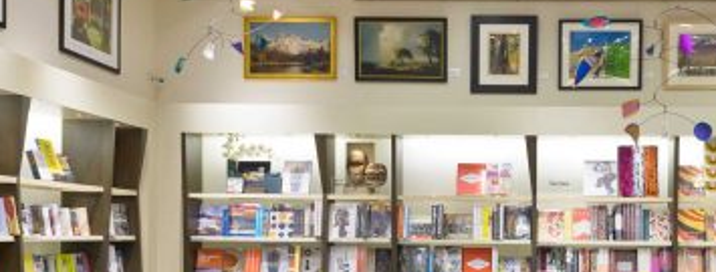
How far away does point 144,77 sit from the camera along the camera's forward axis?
8.67 meters

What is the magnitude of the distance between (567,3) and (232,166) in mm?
3116

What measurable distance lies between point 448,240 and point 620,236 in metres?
1.40

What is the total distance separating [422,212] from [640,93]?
2077 mm

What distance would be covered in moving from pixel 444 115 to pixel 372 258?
135 cm

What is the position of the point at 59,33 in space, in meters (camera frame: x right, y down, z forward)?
(-1.99, -0.69, 7.21)

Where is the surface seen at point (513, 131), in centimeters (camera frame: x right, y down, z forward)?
(124, -3, 788)

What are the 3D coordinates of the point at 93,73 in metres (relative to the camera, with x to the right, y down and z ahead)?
(-1.93, -0.46, 7.82)

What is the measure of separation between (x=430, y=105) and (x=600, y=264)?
1922 millimetres

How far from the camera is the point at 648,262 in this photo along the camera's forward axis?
7852 mm

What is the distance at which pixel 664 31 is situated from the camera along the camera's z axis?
8074 mm

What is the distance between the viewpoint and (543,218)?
8.03 meters

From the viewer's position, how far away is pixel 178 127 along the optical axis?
8.41 meters

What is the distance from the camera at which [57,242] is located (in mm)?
7410

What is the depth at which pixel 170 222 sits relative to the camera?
8.46 m

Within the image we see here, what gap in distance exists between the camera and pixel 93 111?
23.9ft

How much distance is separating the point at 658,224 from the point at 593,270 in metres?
0.65

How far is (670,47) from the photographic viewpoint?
803cm
